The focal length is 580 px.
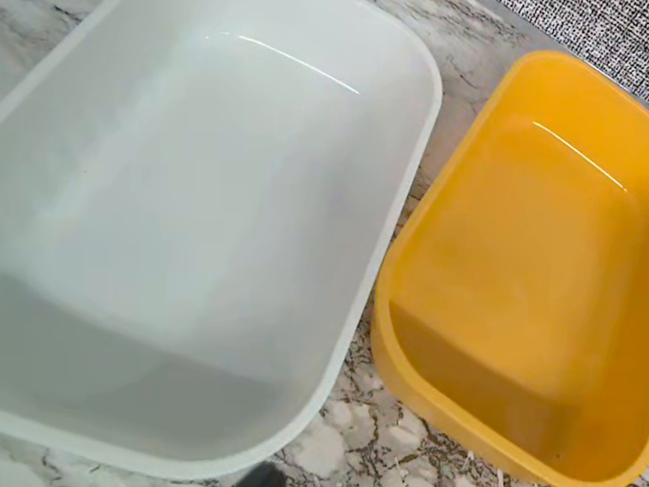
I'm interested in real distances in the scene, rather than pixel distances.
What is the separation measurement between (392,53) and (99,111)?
15.3cm

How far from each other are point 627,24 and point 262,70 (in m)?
0.301

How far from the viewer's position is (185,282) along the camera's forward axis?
326 mm

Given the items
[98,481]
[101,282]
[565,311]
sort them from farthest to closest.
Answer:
[565,311] > [101,282] > [98,481]

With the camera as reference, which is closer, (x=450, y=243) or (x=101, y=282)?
(x=101, y=282)

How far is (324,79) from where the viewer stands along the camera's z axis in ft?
1.258

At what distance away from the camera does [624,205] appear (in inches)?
15.07

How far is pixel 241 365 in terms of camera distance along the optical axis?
1.030 ft

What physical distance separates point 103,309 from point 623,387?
0.867ft

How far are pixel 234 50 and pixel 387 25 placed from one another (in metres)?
0.100

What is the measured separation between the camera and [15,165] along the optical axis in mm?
297

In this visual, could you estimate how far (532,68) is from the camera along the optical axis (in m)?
0.350

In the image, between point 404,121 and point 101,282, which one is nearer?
point 101,282

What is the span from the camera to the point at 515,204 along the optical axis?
37.0cm

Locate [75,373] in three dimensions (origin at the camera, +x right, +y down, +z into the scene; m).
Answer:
(-0.099, 0.049, 0.306)

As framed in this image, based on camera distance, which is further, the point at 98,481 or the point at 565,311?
the point at 565,311

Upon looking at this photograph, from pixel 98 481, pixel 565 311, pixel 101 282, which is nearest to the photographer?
pixel 98 481

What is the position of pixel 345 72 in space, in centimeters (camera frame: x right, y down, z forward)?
(1.5, -10.3, 37.5)

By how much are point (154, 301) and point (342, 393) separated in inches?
3.90

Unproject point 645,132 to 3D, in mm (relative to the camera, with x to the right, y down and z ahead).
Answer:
(217, -69, 348)

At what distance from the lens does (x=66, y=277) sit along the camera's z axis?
1.052ft

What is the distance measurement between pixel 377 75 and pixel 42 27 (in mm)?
180

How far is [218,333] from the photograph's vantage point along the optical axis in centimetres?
31.9
